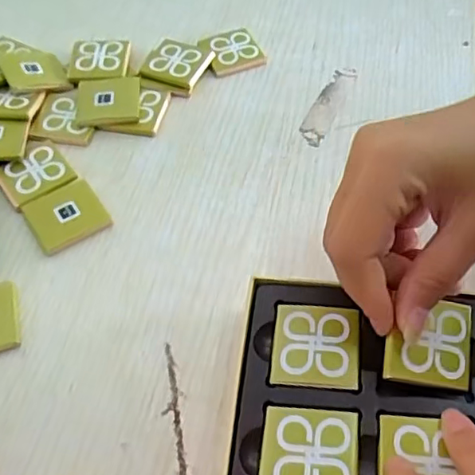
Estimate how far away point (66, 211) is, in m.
0.299
